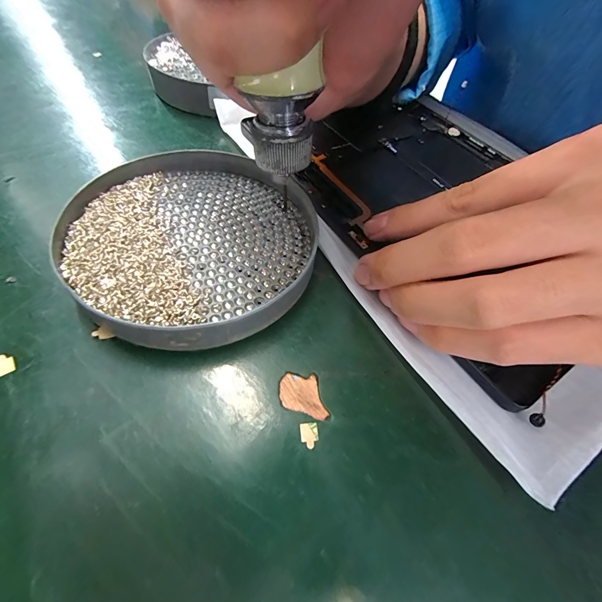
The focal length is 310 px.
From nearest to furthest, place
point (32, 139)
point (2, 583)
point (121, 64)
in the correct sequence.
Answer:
point (2, 583), point (32, 139), point (121, 64)

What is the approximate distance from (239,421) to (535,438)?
0.359 ft

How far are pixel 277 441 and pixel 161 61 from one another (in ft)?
0.99

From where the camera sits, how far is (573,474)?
104 millimetres

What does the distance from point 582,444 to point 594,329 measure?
4.4 centimetres

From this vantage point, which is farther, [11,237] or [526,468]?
[11,237]

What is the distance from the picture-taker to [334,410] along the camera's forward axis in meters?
0.12

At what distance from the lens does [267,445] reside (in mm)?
109

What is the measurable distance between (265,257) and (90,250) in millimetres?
76

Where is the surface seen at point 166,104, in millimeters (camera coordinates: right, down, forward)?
(-103, -150, 237)

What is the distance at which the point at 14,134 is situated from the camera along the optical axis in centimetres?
19.9

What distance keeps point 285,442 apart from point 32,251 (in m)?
0.15

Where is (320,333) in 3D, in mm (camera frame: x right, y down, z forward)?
(9, 14, 136)

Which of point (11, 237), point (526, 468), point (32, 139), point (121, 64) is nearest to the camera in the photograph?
point (526, 468)

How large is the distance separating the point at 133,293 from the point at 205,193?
7.4 centimetres

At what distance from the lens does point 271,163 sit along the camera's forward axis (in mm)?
136

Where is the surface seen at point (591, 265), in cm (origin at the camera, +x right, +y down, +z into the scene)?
(8.9, -1.1, 9.4)

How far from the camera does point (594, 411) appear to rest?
12.0 cm

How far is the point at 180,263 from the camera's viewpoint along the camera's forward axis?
14.1 cm

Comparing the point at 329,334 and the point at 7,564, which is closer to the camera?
the point at 7,564

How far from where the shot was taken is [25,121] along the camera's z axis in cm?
20.8

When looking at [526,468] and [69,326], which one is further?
[69,326]

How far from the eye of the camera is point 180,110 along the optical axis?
0.773 ft
